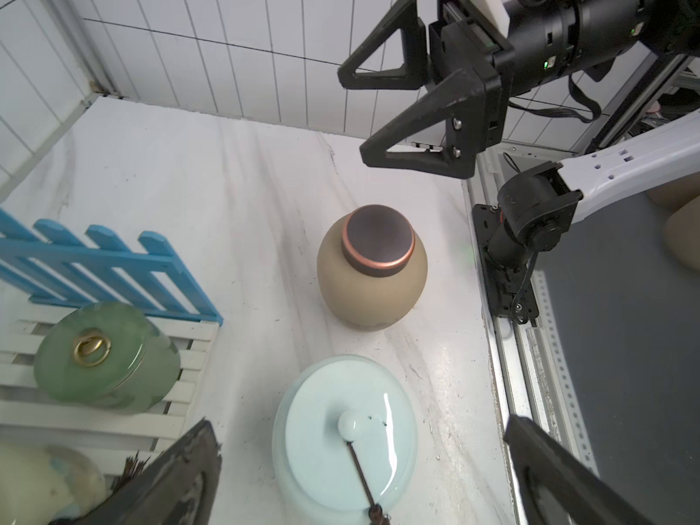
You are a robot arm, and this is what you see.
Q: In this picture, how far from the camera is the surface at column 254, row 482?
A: Estimated at 29 centimetres.
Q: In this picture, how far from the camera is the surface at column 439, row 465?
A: Estimated at 32 centimetres.
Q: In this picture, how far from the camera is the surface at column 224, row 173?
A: Estimated at 48 centimetres.
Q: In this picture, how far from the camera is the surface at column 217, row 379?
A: Estimated at 33 centimetres.
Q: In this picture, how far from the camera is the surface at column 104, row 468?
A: Estimated at 27 centimetres.
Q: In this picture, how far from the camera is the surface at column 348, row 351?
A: Estimated at 37 centimetres.
